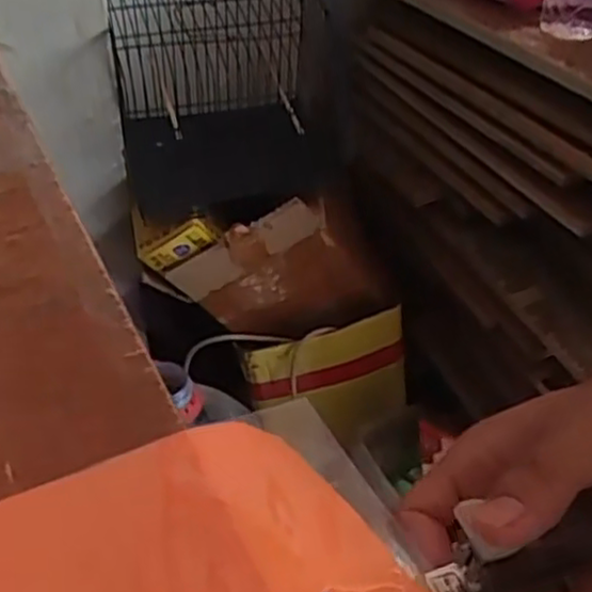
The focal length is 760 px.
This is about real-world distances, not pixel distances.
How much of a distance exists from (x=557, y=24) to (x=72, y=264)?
62.1cm

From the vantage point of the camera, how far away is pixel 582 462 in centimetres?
23.5

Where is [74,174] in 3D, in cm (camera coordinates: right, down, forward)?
(-24.9, -13.7, 87.0)

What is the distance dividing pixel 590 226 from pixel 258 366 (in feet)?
1.544

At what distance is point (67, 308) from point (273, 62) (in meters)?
0.662

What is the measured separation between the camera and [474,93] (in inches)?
32.98

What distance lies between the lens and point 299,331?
3.454 feet

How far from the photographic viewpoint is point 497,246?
849 mm

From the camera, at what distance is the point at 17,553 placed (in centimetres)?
22.7

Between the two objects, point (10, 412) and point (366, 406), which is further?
point (366, 406)

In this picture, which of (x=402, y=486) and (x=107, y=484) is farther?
(x=402, y=486)

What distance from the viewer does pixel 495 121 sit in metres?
0.816

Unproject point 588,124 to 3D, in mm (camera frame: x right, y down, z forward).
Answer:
(277, -163, 709)

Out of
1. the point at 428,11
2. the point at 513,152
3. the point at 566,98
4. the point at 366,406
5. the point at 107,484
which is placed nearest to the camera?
the point at 107,484

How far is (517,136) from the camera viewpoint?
31.32 inches

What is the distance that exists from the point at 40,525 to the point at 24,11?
65.8 centimetres

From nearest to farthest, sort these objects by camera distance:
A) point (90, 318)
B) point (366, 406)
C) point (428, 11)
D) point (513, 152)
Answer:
point (90, 318)
point (513, 152)
point (428, 11)
point (366, 406)

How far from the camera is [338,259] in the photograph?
0.950 metres

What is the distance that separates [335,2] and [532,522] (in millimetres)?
801

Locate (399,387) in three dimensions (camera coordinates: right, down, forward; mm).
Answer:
(152, 134, 1101)

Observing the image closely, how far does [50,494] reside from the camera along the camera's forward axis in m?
0.241

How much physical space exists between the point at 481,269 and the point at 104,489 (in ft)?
2.242

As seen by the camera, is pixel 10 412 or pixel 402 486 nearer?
pixel 10 412
